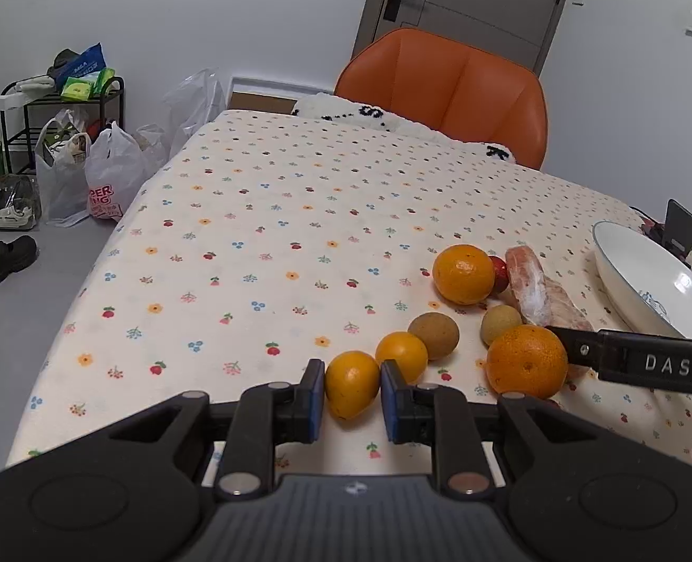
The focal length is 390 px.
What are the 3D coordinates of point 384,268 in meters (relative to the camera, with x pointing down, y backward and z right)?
(-0.008, -0.261, 0.025)

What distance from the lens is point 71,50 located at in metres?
1.253

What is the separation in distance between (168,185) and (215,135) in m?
0.126

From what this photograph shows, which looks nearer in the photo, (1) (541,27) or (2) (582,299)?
(2) (582,299)

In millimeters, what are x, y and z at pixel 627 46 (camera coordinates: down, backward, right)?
(-881, -983, 1054)

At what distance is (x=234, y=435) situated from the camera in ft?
0.254

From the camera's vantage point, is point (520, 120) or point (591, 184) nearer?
point (520, 120)

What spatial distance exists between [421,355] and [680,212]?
1.940 ft

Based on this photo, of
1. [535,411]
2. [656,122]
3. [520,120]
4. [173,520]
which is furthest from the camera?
[656,122]

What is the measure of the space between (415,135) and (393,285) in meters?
0.606

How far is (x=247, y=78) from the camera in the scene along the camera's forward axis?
1515 millimetres

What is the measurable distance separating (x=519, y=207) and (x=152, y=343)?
400mm

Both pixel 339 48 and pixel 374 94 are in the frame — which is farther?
pixel 339 48

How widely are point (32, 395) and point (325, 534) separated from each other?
162 millimetres

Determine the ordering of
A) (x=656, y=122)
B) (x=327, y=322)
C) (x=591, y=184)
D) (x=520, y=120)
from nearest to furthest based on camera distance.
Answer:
(x=327, y=322) < (x=520, y=120) < (x=656, y=122) < (x=591, y=184)

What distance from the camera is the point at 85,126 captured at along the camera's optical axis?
1316 mm

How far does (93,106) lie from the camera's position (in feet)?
4.290

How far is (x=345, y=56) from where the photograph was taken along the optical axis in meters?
1.500

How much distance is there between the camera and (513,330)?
0.625 ft

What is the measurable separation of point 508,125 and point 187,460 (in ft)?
2.858

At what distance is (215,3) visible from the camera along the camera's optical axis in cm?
127.6

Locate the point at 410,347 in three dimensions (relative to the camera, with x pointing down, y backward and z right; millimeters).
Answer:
(31, -179, 30)

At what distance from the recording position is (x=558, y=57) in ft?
4.593
